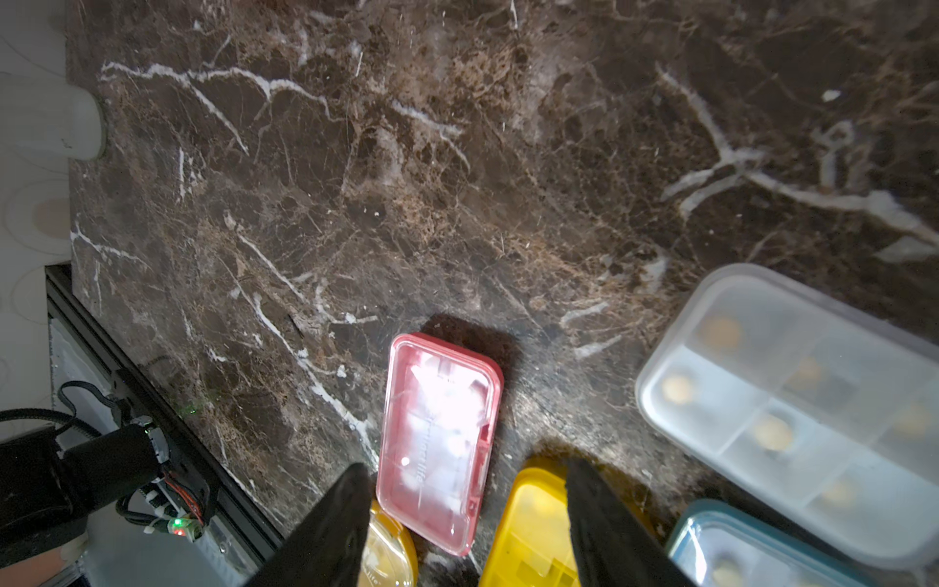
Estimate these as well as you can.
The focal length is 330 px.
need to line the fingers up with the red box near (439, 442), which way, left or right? left
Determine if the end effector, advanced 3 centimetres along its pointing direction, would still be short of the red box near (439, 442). yep
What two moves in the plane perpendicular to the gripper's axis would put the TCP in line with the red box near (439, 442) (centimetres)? left by 1.7 centimetres, down by 6.1 centimetres
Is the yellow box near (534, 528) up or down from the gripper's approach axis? down
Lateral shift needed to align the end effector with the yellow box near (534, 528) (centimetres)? right by 3.2 centimetres
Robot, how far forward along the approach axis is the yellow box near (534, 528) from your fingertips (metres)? 0.036 metres
